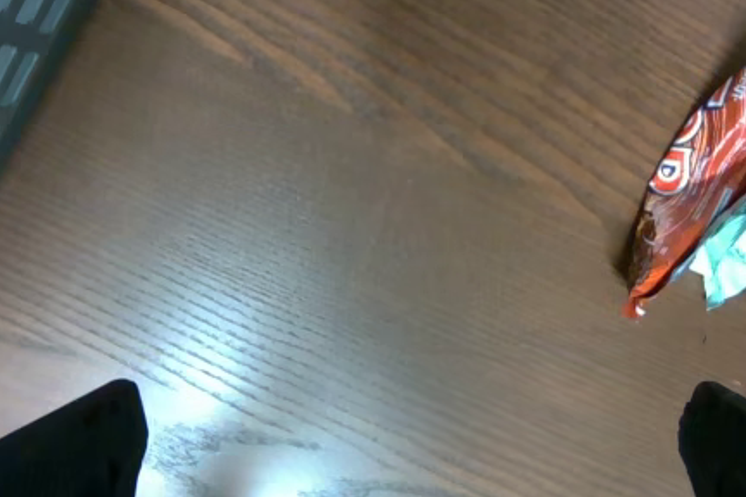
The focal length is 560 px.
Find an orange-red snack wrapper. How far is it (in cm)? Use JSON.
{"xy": [727, 152], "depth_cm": 31.1}
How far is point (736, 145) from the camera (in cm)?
30.7
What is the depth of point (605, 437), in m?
0.347
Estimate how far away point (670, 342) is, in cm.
34.6
